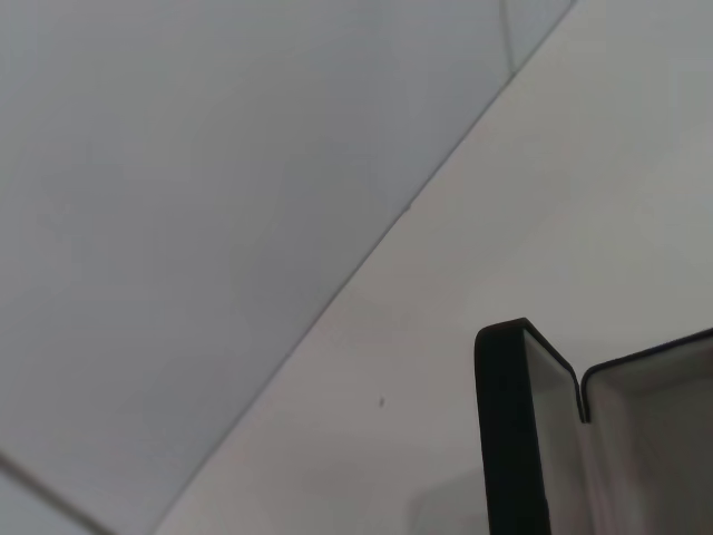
Question: How far off is the spot at pixel x=70, y=219 from the spot at pixel x=260, y=40? Measure in millimetres. Roughly is fine.
Answer: 112

Question: How far is the spot at pixel x=313, y=254 to the spot at pixel x=217, y=67? Measure in millimetres. Roughly is fine.
Answer: 121

Question: Let me check the distance from the spot at pixel x=386, y=307 to the spot at pixel x=169, y=211. Measure in millimetres. Roughly is fine.
Answer: 148

Question: So how far away from us is the spot at pixel x=386, y=307 in this picture? Measure in millimetres. Roughly is fine.
Answer: 389

Question: distance camera the spot at pixel x=193, y=292
Measure in millimetres. Roughly is fine.
Answer: 312

Question: Which is nearer to us in this shot, the spot at pixel x=217, y=67 or the spot at pixel x=313, y=254?
Answer: spot at pixel x=217, y=67

Question: What is the depth value of the spot at pixel x=169, y=211? Measure in millimetres. Roughly is fine.
Answer: 287

